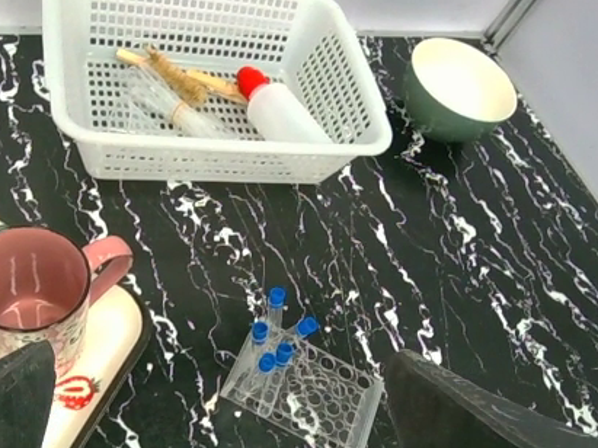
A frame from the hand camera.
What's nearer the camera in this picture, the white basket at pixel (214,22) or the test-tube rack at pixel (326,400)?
The test-tube rack is nearer.
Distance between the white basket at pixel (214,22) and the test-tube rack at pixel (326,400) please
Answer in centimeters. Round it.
Close to 47 centimeters.
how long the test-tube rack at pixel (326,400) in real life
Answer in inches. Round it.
Roughly 5 inches.
